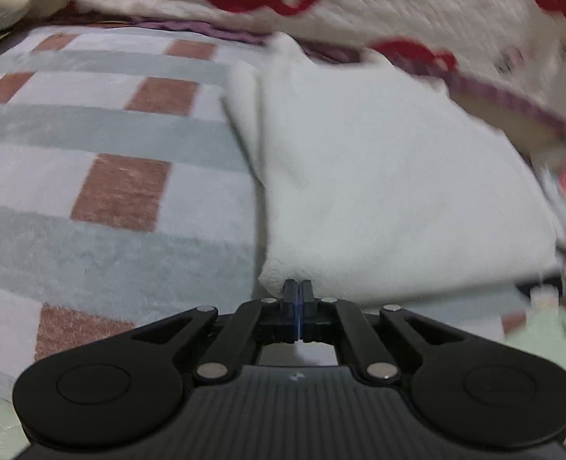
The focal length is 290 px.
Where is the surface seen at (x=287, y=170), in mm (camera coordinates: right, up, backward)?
(3, 41, -199)

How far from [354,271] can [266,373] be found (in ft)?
0.37

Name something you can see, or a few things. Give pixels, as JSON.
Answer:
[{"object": "white fleece garment", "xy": [389, 181]}]

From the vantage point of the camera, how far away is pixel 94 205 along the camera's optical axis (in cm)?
18.6

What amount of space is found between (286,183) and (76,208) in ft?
0.52

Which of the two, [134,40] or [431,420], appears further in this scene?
[134,40]

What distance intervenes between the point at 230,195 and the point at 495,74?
603mm

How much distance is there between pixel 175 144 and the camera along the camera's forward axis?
0.24m

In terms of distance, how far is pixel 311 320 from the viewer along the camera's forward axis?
0.10m

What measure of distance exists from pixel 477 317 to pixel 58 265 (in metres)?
0.35

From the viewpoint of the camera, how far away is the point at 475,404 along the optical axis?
0.143ft

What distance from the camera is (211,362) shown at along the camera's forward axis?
2.62 inches

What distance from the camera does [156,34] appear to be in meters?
0.34

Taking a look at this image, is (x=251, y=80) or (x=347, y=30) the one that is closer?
(x=251, y=80)

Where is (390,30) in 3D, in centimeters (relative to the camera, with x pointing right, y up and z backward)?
(18.4, 34.3, -39.2)

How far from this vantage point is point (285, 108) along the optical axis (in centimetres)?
23.1

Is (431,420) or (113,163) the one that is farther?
(113,163)

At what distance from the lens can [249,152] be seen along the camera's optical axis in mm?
246
